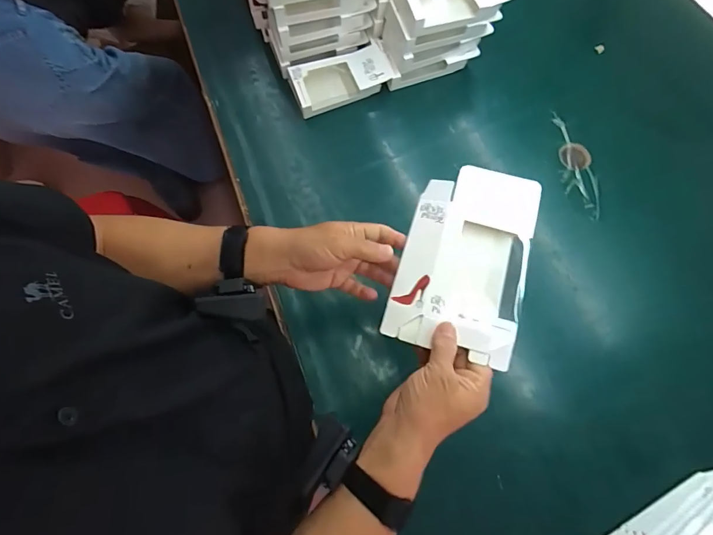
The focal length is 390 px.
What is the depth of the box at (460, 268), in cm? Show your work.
Opposite edges: (471, 165), (426, 348)
True size ≈ 21.3 cm
Apparent size = √((471 − 426)² + (348 − 165)²) = 188 px
Distance from the camera = focal length × true size / apparent size = 390 × 21.3 / 188 = 44.2 cm
